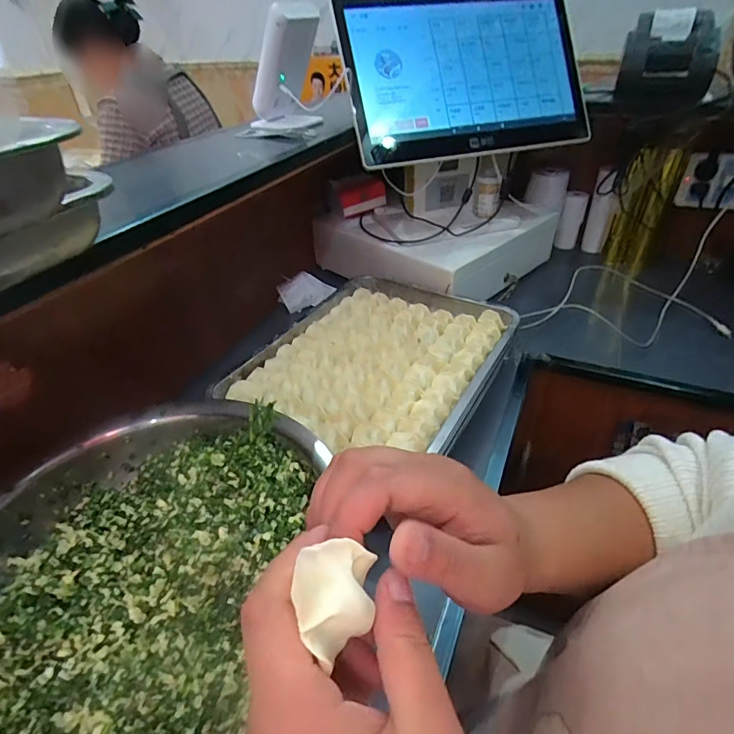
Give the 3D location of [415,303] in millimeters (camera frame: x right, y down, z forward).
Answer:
(80, -105, 740)

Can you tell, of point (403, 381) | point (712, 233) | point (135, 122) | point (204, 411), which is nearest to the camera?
point (204, 411)

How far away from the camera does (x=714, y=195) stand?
2.792ft

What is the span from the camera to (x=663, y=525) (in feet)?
0.886

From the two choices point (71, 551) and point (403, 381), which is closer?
point (71, 551)

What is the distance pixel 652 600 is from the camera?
0.212m

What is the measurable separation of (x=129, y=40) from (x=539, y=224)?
1282mm

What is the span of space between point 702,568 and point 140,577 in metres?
0.400

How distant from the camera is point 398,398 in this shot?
0.542m

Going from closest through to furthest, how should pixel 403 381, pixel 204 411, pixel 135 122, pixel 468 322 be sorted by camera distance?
pixel 204 411
pixel 403 381
pixel 468 322
pixel 135 122

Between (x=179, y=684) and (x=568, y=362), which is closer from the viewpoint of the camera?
(x=179, y=684)

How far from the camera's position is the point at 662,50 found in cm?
69.9

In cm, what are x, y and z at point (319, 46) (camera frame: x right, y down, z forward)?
(-16.7, -112.2, 156.8)

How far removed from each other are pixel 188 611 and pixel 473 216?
2.444 ft

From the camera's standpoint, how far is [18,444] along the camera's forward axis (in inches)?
19.03

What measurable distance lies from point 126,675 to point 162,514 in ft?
0.391

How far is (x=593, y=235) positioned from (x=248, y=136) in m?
0.727

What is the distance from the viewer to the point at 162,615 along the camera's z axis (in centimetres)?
36.2

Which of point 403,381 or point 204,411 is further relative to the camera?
point 403,381

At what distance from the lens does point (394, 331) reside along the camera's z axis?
2.169ft

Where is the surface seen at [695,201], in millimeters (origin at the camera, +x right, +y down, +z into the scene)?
(637, -320, 870)

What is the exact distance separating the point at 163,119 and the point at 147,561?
4.421 feet

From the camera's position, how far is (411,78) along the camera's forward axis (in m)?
0.654
